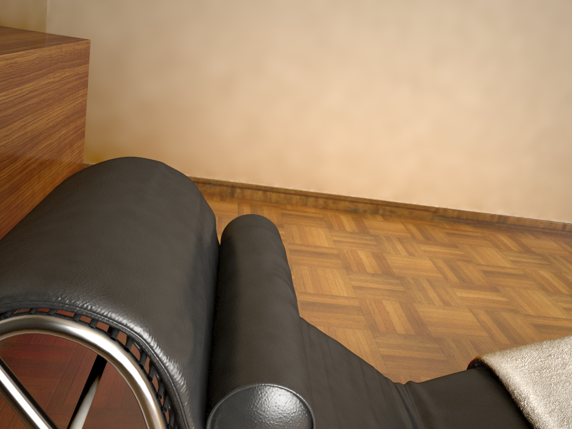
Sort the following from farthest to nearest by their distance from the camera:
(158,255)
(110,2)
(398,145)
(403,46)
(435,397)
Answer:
(398,145), (403,46), (110,2), (435,397), (158,255)

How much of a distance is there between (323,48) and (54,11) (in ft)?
5.02

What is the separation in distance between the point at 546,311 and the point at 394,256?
76 centimetres

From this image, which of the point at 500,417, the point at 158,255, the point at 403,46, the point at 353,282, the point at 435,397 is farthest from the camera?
the point at 403,46

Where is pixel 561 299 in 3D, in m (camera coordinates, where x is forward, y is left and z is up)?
(2.72, -1.37, -0.42)

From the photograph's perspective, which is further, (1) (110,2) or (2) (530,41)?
(2) (530,41)

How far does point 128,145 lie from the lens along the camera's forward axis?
3.22 metres

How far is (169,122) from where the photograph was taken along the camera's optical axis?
3.19 metres

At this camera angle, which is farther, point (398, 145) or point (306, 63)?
point (398, 145)

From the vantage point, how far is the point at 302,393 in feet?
2.15

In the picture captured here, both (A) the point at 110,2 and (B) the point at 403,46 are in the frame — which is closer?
(A) the point at 110,2

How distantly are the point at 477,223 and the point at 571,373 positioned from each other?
2490 mm

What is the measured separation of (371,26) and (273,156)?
3.20 ft

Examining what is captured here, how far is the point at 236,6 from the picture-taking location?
2.99 meters

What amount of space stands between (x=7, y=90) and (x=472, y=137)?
108 inches

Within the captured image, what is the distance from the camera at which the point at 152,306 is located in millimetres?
628

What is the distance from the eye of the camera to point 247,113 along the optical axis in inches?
126

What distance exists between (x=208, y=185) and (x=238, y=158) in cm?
25

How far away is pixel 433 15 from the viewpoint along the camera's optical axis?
3.10 meters

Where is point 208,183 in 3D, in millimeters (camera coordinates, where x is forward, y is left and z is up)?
(3342, 479, 190)

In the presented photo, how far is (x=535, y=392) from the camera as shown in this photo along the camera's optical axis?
119cm

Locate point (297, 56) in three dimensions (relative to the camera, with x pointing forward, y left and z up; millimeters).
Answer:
(3115, -67, 932)

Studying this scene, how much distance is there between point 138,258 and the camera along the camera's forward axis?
2.28 ft
